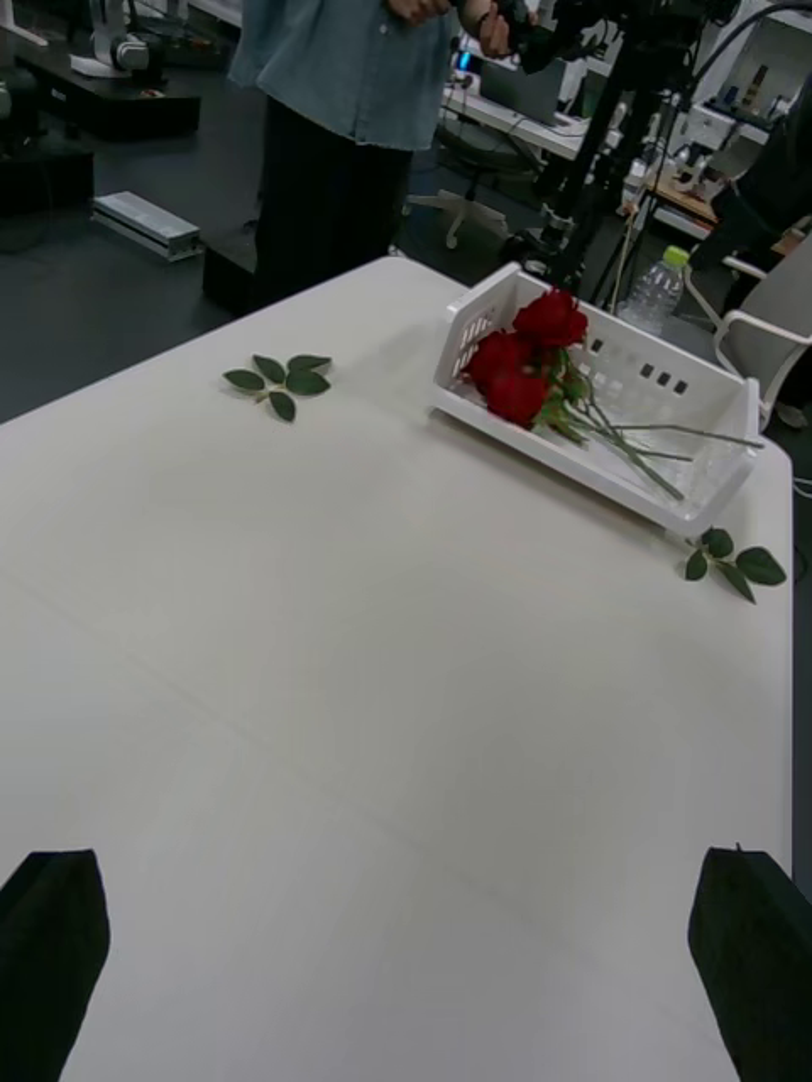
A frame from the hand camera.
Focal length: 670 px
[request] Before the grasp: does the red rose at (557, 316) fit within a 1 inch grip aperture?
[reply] Nope
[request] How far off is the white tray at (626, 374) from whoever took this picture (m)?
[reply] 0.902
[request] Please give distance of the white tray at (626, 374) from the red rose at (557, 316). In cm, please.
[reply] 16.5
